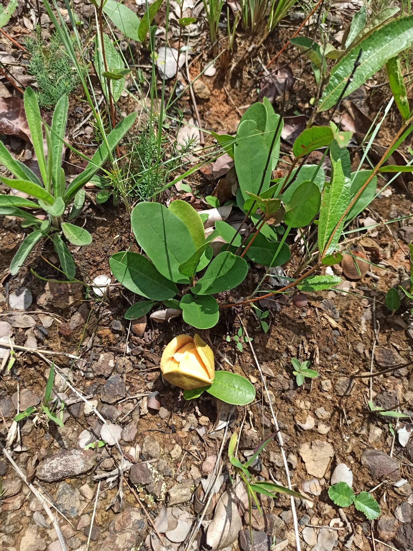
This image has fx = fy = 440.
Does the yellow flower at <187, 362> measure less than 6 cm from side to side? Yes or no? yes
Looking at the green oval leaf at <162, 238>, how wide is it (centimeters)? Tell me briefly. Close to 3.5 cm.
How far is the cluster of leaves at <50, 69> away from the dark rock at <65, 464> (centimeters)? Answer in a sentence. My estimate is 30.7 cm.
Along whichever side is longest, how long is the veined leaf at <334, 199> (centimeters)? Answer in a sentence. That's around 7.2 cm.
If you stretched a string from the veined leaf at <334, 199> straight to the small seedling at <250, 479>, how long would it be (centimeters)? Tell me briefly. About 20.4 cm, straight-line.
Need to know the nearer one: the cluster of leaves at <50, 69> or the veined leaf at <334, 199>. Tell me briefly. Closer: the veined leaf
